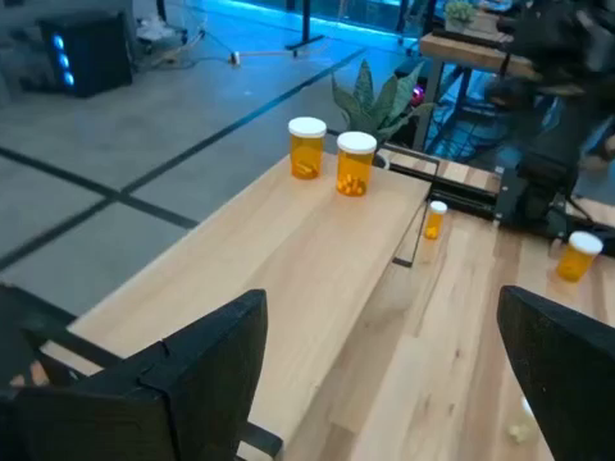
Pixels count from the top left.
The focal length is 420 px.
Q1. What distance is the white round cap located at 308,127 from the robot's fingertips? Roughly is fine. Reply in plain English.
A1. My estimate: 42 centimetres.

